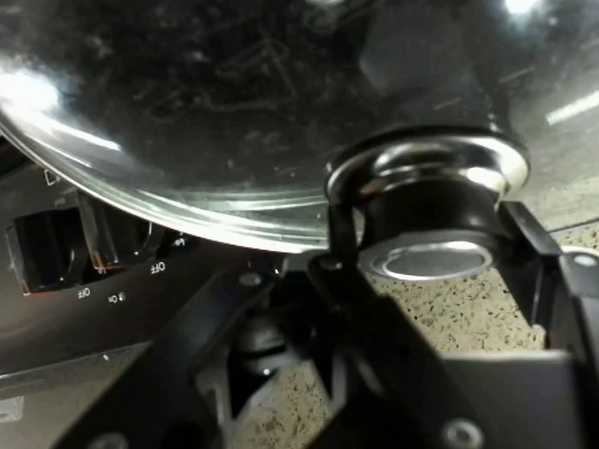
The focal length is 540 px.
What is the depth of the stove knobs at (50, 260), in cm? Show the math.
True size ≈ 5.1 cm
Endpoints: (40, 211), (57, 290)
Apparent size = sqrt((57 - 40)^2 + (290 - 211)^2) = 81 px
Distance from the camera = focal length * true size / apparent size = 540 * 5.1 / 81 = 34.0 cm
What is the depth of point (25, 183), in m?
0.384
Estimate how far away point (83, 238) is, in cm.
34.2
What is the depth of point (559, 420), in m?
0.082
